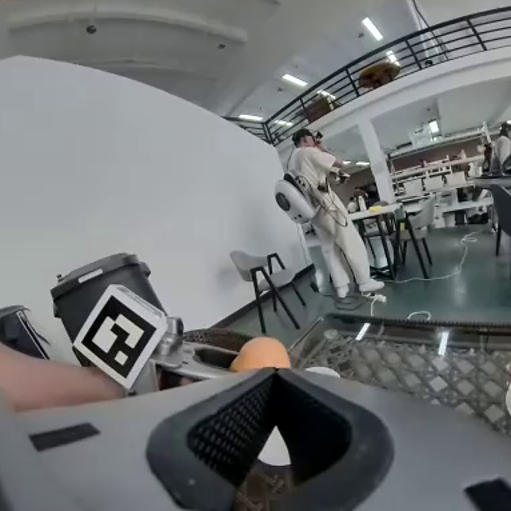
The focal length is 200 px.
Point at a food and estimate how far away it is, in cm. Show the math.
Location: (262, 354)
Endpoints: (236, 355), (287, 350)
Apparent size = sqrt((287 - 236)^2 + (355 - 350)^2) = 51 px
True size: about 5.5 cm
Depth = focal length * true size / apparent size = 200 * 5.5 / 51 = 21.6 cm
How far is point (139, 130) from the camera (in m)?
1.416
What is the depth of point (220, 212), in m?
2.027
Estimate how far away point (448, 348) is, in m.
0.287
